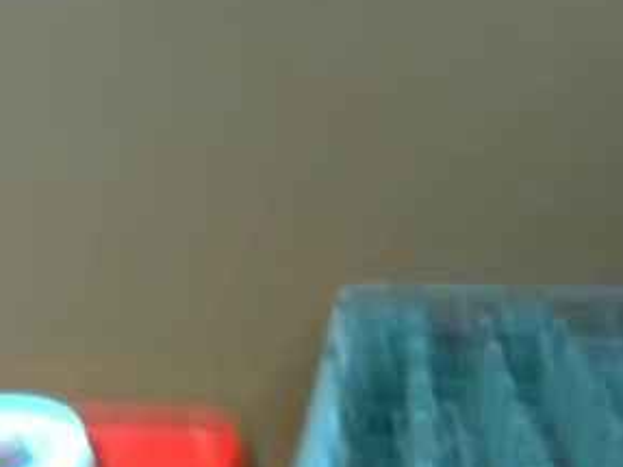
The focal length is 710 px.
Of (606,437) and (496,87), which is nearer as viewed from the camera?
(606,437)

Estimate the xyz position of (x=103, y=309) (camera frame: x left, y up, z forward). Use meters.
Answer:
(0.200, -0.073, 0.660)

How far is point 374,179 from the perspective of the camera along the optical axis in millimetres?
590

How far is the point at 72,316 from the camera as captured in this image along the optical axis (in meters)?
0.666

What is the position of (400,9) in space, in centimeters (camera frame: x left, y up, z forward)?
(-6.6, 16.8, 55.3)

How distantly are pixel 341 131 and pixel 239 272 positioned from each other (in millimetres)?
154

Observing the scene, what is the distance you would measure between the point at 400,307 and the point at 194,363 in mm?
206

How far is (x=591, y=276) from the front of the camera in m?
0.584

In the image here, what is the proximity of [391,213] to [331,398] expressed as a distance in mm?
244

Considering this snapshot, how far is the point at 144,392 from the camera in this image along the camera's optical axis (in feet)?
2.010

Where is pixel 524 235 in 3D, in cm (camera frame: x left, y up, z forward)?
(-17.1, -0.3, 58.3)

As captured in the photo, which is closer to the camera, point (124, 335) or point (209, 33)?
point (209, 33)

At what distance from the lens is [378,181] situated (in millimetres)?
590

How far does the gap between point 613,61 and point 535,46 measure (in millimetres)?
57

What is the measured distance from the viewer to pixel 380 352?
0.550m

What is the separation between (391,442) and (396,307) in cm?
14.1

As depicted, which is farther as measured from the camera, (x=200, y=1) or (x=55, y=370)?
(x=55, y=370)

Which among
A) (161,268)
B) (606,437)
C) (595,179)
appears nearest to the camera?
(606,437)

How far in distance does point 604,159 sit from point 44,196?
1.567ft

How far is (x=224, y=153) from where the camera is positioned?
1.979ft

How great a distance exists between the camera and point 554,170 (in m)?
0.568

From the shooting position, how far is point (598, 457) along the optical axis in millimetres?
419

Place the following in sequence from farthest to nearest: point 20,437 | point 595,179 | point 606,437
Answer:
point 595,179 → point 20,437 → point 606,437
